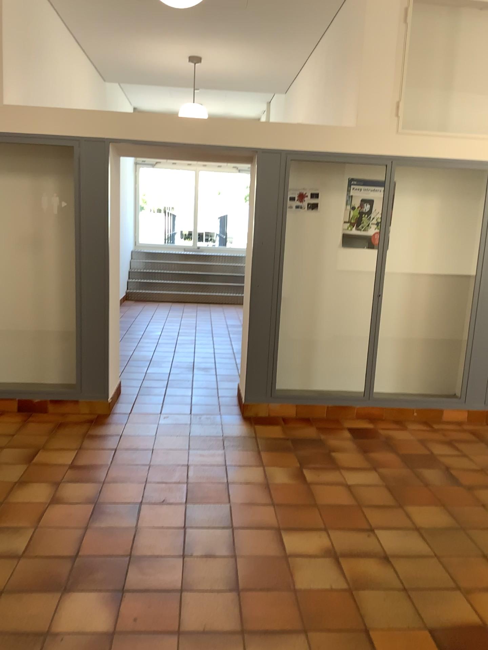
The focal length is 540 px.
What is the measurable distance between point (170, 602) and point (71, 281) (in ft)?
9.96

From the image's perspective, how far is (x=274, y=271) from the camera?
4.42 meters

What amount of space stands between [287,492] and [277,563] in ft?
2.42

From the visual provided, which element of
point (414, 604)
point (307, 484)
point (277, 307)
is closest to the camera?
point (414, 604)

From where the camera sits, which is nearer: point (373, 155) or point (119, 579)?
point (119, 579)

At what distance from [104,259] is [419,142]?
2.67 m

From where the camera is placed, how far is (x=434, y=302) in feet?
16.1

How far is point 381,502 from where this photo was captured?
325cm

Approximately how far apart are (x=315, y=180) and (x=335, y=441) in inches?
86.0

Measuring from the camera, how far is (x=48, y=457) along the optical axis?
3633 mm

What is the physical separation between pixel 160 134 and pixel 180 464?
2.47 m

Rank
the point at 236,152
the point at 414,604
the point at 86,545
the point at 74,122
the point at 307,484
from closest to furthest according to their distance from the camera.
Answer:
the point at 414,604
the point at 86,545
the point at 307,484
the point at 74,122
the point at 236,152

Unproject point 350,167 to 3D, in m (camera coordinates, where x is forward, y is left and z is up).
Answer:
(4.60, -0.91, 1.28)

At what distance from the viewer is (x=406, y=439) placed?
4262mm

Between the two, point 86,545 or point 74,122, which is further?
point 74,122

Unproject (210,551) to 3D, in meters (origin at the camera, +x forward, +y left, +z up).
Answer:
(2.68, 0.16, -1.15)

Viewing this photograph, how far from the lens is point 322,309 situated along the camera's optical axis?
4.85 meters

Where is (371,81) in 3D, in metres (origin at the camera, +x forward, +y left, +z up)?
(4.20, -0.99, 1.83)

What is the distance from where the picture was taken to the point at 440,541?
2.88 metres

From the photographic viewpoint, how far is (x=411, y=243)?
4.82 m

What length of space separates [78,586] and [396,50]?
13.6 feet

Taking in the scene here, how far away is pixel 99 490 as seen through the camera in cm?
323

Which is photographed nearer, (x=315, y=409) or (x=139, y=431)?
(x=139, y=431)
